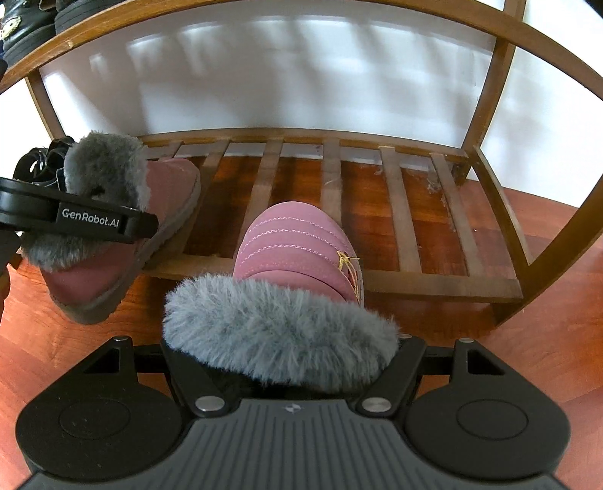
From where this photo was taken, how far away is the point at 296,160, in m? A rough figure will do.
0.38 meters.
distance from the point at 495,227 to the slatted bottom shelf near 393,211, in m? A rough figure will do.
0.20 meters.
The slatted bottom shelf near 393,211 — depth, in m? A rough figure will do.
0.28 meters.
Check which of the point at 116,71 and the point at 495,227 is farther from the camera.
The point at 495,227.
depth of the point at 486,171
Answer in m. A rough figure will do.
0.29 meters.
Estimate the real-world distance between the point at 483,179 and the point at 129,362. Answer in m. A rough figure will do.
0.38 meters.
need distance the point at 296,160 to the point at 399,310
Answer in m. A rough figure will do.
0.24 meters.
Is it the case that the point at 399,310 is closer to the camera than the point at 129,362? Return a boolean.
False
